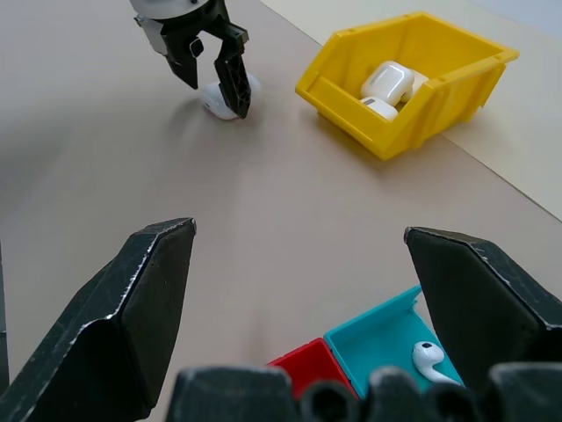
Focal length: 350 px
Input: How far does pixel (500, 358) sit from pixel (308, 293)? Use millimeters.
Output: Around 164 mm
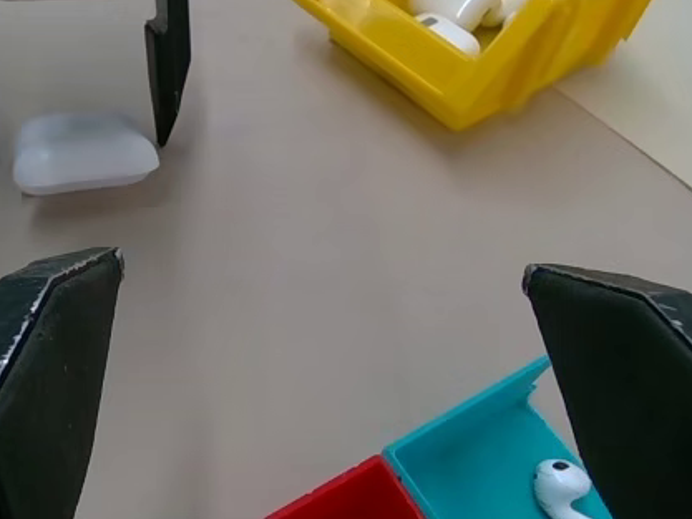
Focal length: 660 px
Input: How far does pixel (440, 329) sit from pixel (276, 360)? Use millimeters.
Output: Around 65 mm
